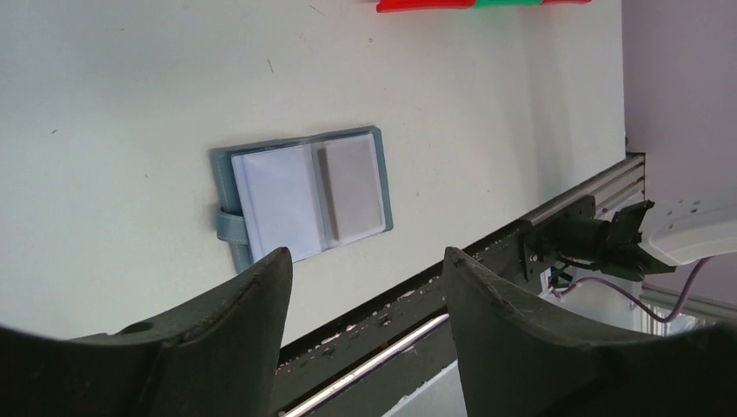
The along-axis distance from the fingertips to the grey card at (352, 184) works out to 6 inches.
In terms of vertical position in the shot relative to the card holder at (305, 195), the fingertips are further down.
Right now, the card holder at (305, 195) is 7 inches from the gripper tips.
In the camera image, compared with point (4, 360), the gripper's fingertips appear higher.
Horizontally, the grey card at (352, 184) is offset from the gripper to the left.
